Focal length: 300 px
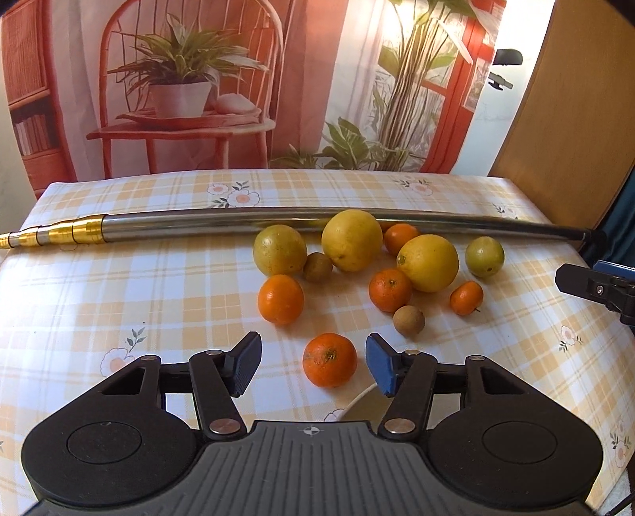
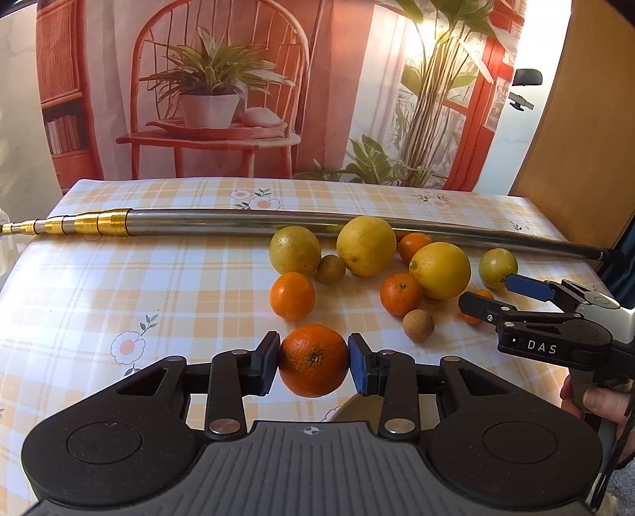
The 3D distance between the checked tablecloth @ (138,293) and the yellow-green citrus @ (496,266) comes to 14.2 in.
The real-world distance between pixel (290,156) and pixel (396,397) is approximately 26.9 in.
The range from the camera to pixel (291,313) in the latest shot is 8.9 in.
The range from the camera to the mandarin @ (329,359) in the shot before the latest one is 7.5 in.
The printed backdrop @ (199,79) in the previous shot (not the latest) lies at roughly 19.6 in from the camera.
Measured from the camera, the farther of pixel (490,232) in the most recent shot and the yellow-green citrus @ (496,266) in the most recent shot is pixel (490,232) in the most recent shot.
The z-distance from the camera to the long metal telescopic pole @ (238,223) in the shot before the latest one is 11.0 in.
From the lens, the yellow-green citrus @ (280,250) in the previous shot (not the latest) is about 9.4 in away.
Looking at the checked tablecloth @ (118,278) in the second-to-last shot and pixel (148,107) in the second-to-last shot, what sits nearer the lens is the checked tablecloth @ (118,278) in the second-to-last shot.
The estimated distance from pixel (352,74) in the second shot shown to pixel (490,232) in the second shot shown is 17.7 in.
